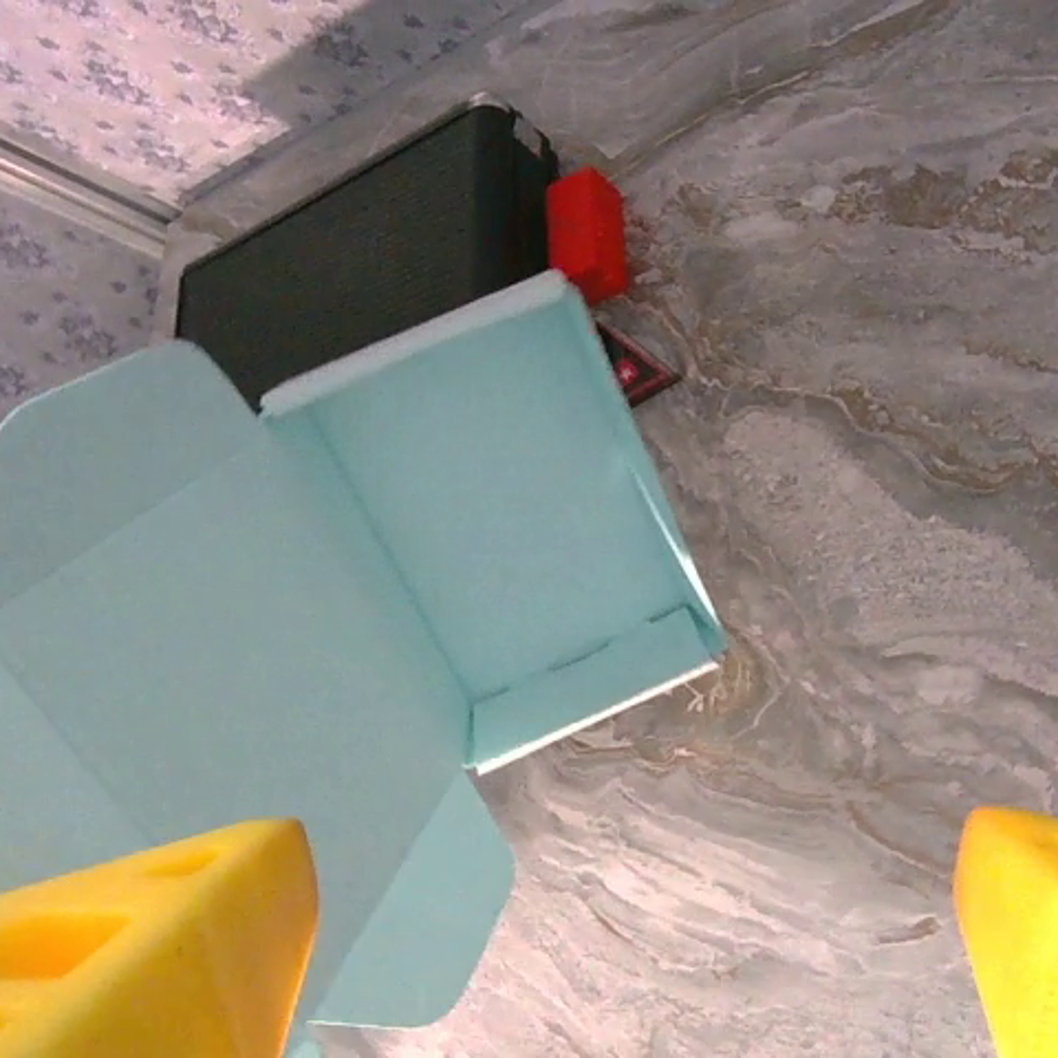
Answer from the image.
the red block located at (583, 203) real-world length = 6.7cm
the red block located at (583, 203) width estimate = 3.8cm
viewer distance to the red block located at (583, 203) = 44.0cm
